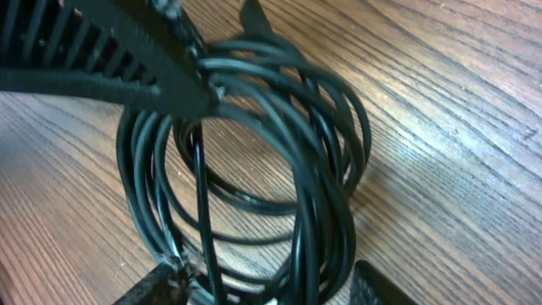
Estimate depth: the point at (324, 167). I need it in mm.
I'd say 103 mm.
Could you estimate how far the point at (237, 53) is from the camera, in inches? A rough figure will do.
4 in, roughly.
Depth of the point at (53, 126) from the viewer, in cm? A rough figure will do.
I'd estimate 29 cm.
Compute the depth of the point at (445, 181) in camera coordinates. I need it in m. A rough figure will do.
The camera is 0.17 m from the point at (445, 181).
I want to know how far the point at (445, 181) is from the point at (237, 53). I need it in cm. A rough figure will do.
approx 12 cm
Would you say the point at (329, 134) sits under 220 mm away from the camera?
Yes
